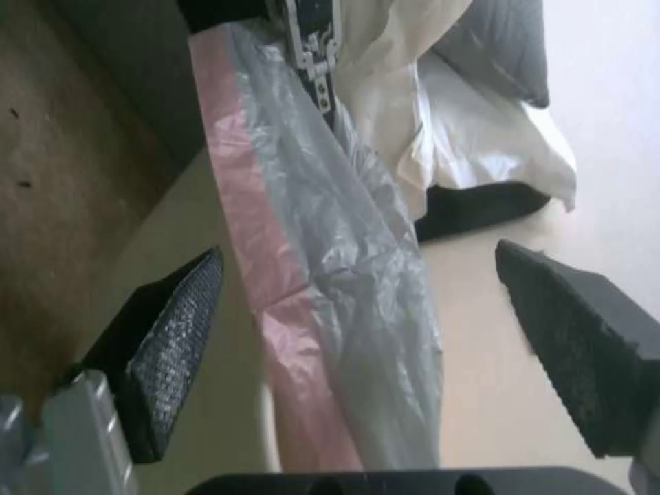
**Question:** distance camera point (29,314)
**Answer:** Approximately 41.9 cm

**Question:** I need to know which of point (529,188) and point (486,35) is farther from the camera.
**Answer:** Point (529,188)

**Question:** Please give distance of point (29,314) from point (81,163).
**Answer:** Approximately 18.9 cm

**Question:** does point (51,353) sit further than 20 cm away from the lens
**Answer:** Yes

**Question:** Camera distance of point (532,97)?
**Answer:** Approximately 47.6 cm

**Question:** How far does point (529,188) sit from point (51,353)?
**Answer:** Approximately 71.7 cm

